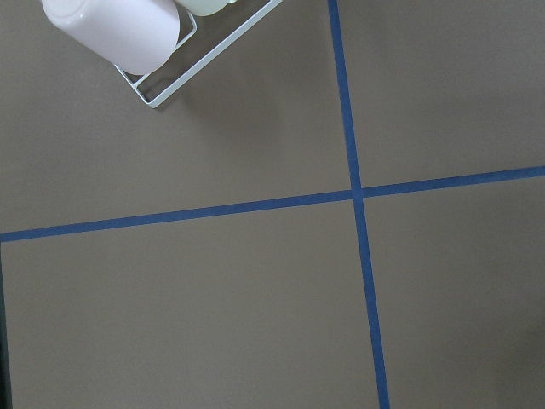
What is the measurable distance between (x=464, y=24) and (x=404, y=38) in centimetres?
6.1

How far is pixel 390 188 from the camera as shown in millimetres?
398

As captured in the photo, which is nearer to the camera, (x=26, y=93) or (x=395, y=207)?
(x=395, y=207)

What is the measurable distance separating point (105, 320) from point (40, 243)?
11.3 cm

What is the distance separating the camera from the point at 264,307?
0.41 m

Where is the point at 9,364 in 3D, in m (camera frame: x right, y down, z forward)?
(-0.289, 0.173, 0.433)

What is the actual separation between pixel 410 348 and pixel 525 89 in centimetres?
28.0

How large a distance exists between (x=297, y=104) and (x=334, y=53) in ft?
0.21

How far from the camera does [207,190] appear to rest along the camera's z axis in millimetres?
419

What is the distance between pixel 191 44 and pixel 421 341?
38.7 centimetres

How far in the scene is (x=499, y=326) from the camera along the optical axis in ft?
1.25

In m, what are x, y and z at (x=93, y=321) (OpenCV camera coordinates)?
(-0.193, 0.123, 0.425)

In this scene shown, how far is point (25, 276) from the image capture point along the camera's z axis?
43.6 centimetres

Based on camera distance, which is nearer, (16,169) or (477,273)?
(477,273)

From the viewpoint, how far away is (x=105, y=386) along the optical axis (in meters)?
0.42

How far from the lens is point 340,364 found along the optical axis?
395 millimetres

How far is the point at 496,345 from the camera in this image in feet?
1.25

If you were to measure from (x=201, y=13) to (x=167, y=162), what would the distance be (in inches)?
6.07

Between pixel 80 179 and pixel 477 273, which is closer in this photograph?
pixel 477 273

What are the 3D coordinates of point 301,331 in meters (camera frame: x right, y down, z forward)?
(0.028, 0.126, 0.401)

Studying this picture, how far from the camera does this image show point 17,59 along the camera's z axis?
45.0cm
